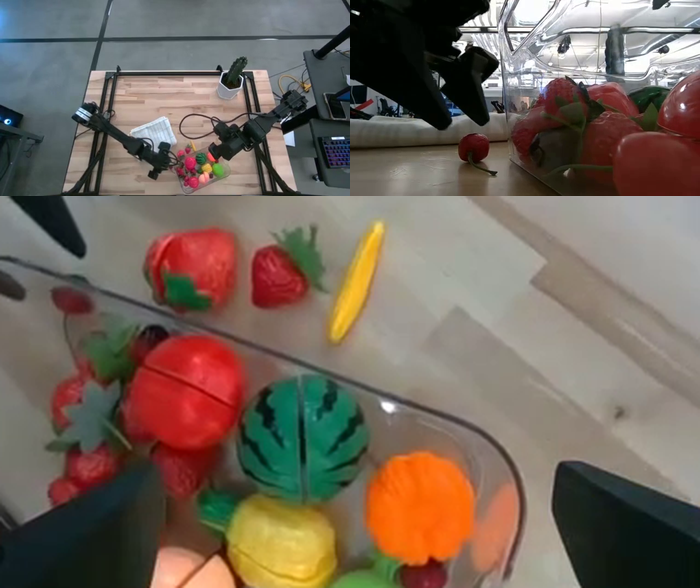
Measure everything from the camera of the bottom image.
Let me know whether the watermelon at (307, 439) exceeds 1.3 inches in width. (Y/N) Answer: Y
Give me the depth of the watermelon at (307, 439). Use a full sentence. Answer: The camera sees the watermelon at (307, 439) at a depth of 26 centimeters.
